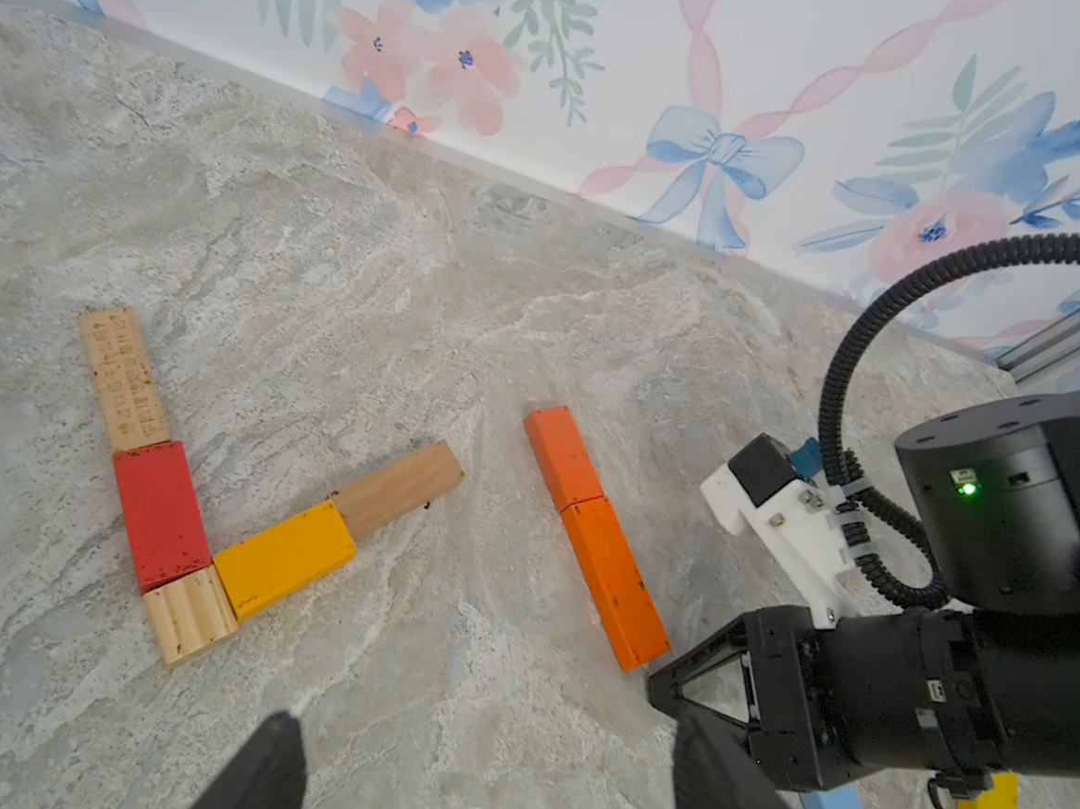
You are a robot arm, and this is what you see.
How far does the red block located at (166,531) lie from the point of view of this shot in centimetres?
28.0

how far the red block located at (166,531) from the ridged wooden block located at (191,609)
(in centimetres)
3.5

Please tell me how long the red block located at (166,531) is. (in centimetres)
6.0

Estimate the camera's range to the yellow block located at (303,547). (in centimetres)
29.9

